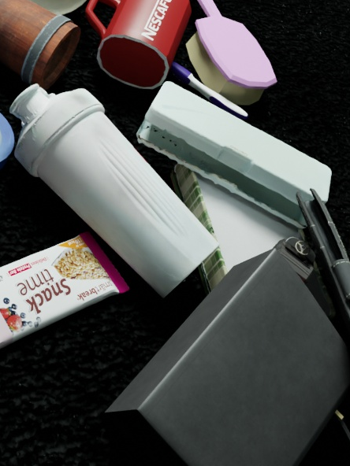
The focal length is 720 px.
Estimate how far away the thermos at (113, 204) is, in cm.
67.5
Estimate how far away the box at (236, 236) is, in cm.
72.6
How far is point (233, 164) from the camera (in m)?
0.700
